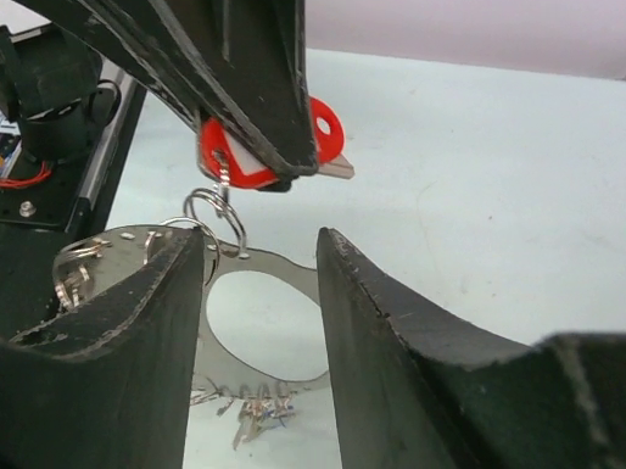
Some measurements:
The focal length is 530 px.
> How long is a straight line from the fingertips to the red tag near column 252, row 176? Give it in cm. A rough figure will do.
2
